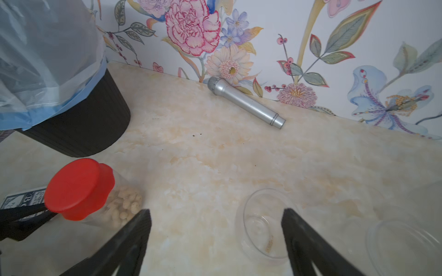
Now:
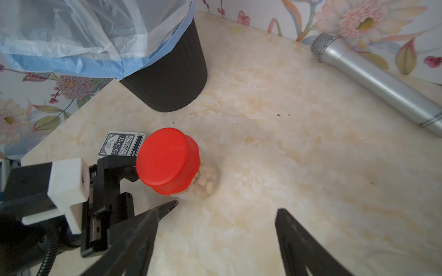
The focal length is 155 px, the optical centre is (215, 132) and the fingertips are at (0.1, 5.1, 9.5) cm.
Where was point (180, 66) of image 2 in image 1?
[98, 110]
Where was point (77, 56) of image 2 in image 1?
out of view
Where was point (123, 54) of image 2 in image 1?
[30, 105]
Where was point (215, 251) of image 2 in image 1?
[154, 267]
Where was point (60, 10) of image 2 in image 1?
out of view
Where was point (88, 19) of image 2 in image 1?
out of view
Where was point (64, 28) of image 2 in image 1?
out of view
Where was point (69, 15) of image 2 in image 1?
out of view
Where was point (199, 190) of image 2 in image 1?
[124, 213]
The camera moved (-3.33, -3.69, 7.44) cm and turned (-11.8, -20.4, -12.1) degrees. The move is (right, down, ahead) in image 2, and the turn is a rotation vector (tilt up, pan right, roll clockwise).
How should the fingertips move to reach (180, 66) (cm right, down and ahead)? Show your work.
Match in image 1: (98, 110)
Lens distortion: small
Without the rotation = (98, 110) rotated by (11.8, 20.4, 12.1) degrees = (173, 66)
Shift in x = 173 - 180 = -7 px, too small to triangulate
Depth by eye ~ 28.8 cm
Right of the camera ~ -6.6 cm
Down from the camera ~ -11.4 cm
From the fingertips = (right, down, depth) - fingertips = (-6.6, -11.4, 28.8) - (0.1, 5.1, 9.5) = (-6.7, -16.5, 19.3) cm
Would the fingertips close on that exact spot? no
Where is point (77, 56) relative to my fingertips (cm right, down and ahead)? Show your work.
Match in image 1: out of view, so can't triangulate
Depth by eye ~ 20.3 cm
Right of the camera ~ -18.3 cm
Down from the camera ~ -9.3 cm
From the fingertips = (right, down, depth) - fingertips = (-18.3, -9.3, 20.3) - (0.1, 5.1, 9.5) = (-18.4, -14.4, 10.8) cm
Would the fingertips close on that exact spot? no
